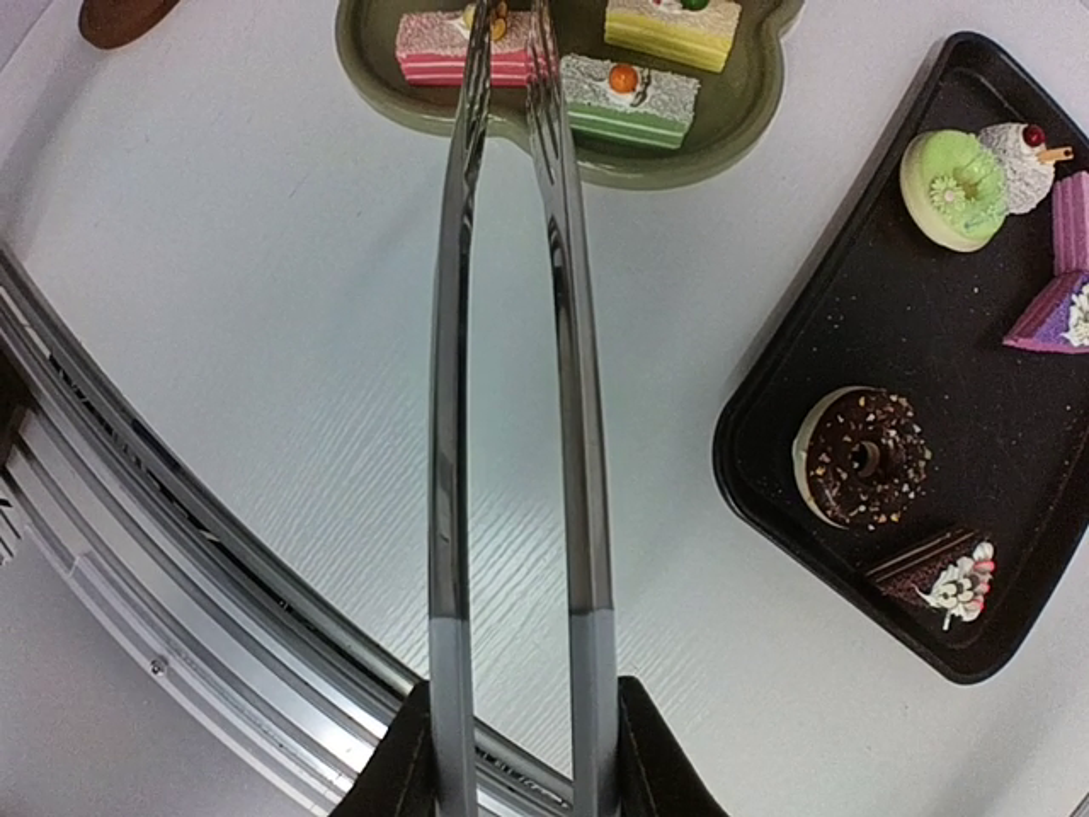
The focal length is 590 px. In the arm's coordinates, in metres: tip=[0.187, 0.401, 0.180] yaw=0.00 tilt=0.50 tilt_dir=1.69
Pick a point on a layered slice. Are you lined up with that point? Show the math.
Layered slice: pixel (689, 33)
Going straight down, the gripper lands at: (553, 529)
Error right in the picture ≈ 0.072 m
Error up in the picture ≈ 0.235 m
Picture right, in the arm's axes = (cos(yaw), sin(yaw)) = (cos(0.00), sin(0.00)) = (1.000, 0.000)
Picture up, in the arm's axes = (-sin(yaw), cos(yaw)) = (0.000, 1.000)
Move = error right × picture right + error up × picture up = 0.072 × (1.000, 0.000) + 0.235 × (0.000, 1.000) = (0.072, 0.235) m
Goal = tip + move = (0.187, 0.401) + (0.072, 0.235) = (0.259, 0.636) m
Length of the move = √(0.072² + 0.235²) = 0.246 m
Lined up (within 0.02 m)? 0.246 ≥ 0.02, so no
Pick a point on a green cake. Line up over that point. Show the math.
Green cake: pixel (618, 101)
Going straight down, the gripper lands at: (553, 529)
Error right in the picture ≈ 0.034 m
Error up in the picture ≈ 0.195 m
Picture right, in the arm's axes = (cos(yaw), sin(yaw)) = (cos(0.00), sin(0.00)) = (1.000, 0.000)
Picture up, in the arm's axes = (-sin(yaw), cos(yaw)) = (0.000, 1.000)
Move = error right × picture right + error up × picture up = 0.034 × (1.000, 0.000) + 0.195 × (0.000, 1.000) = (0.034, 0.195) m
Goal = tip + move = (0.187, 0.401) + (0.034, 0.195) = (0.221, 0.596) m
Length of the move = √(0.034² + 0.195²) = 0.198 m
Lined up before the move (within 0.02 m)? 0.198 ≥ 0.02, so no
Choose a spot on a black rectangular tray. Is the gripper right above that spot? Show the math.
Black rectangular tray: pixel (897, 314)
Going straight down, the gripper lands at: (553, 529)
Error right in the picture ≈ 0.185 m
Error up in the picture ≈ 0.105 m
Picture right, in the arm's axes = (cos(yaw), sin(yaw)) = (cos(0.00), sin(0.00)) = (1.000, 0.000)
Picture up, in the arm's axes = (-sin(yaw), cos(yaw)) = (0.000, 1.000)
Move = error right × picture right + error up × picture up = 0.185 × (1.000, 0.000) + 0.105 × (0.000, 1.000) = (0.185, 0.105) m
Goal = tip + move = (0.187, 0.401) + (0.185, 0.105) = (0.372, 0.506) m
Length of the move = √(0.185² + 0.105²) = 0.213 m
Lined up (within 0.02 m)? 0.213 ≥ 0.02, so no
